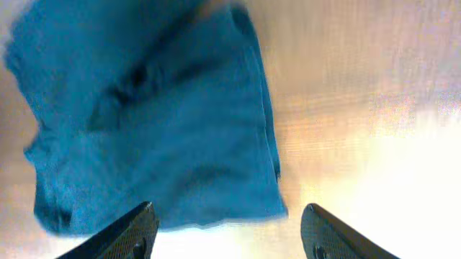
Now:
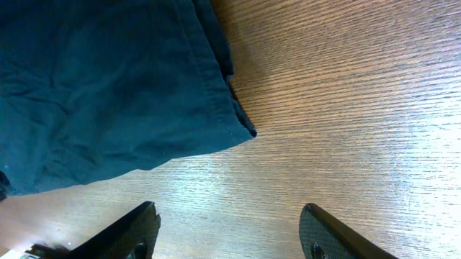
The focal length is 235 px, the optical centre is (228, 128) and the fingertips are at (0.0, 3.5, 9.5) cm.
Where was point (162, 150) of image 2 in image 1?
[219, 214]
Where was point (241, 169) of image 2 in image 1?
[272, 236]
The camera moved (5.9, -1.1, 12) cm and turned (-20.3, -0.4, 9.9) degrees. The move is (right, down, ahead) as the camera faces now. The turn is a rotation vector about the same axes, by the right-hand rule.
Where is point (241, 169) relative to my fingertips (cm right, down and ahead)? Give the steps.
Same point in image 1: (272, 236)
Lens distortion: small
Without the rotation = (272, 236) rotated by (20.3, 0.4, -9.9) degrees = (280, 138)
Disparity in x = 280 - 241 = 39 px
Pixels from centre = 280 - 228 = 52 px
Depth = (focal length * move right - pixels from centre * move ahead) / disparity = (235 * 5.9 - 52 * 12) / 39 = (1386.5 - 624) / 39 = 762.5 / 39 = 19.6 cm
Right of the camera = (x - centre x) * depth / focal length = (241 - 228) * 19.6 / 235 = 1.1 cm
Down from the camera = (y - centre y) * depth / focal length = (169 - 128) * 19.6 / 235 = 3.4 cm
Offset = (right, down, depth) - fingertips = (1.1, 3.4, 19.6) - (0.0, 3.5, 9.5) = (1.1, -0.1, 10.1) cm
If I closed now, would that point be between the fingertips? no
